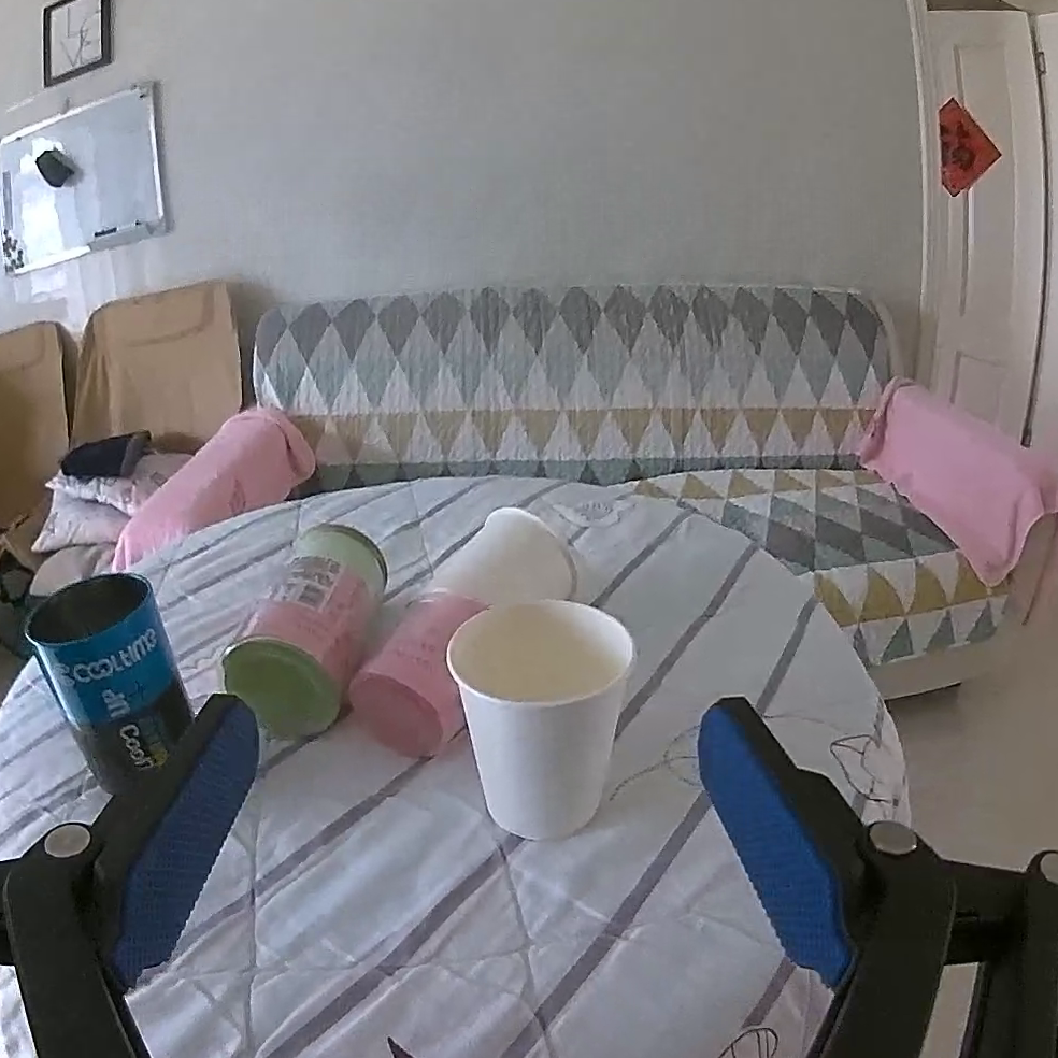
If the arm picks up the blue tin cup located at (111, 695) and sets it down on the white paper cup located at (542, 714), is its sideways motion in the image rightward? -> yes
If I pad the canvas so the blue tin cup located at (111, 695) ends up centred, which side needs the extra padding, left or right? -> left
